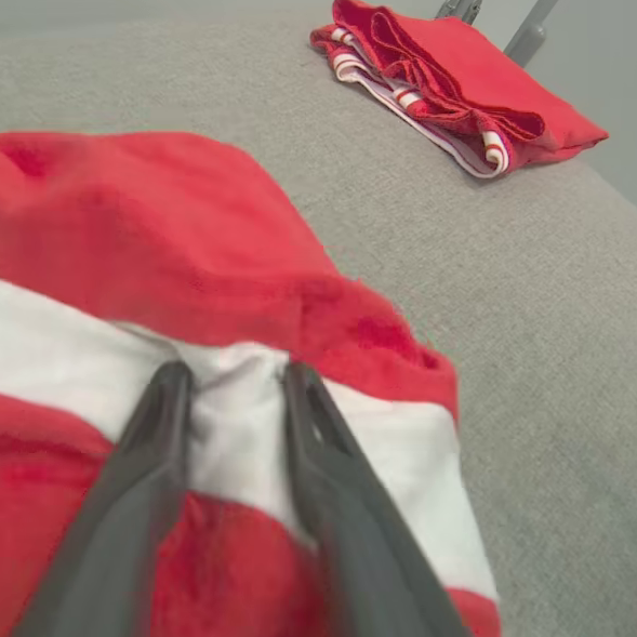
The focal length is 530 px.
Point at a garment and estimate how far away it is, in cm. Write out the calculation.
Location: (429, 67)
Endpoints: (333, 2), (556, 160)
Size in pixels = √((556 − 333)² + (160 − 2)²) = 273 px
Actual size ≈ 18.6 cm
Distance from the camera = focal length × actual size / size in pixels = 530 × 18.6 / 273 = 36.1 cm
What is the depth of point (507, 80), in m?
0.38
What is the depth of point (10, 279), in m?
0.10
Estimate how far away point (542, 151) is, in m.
0.34
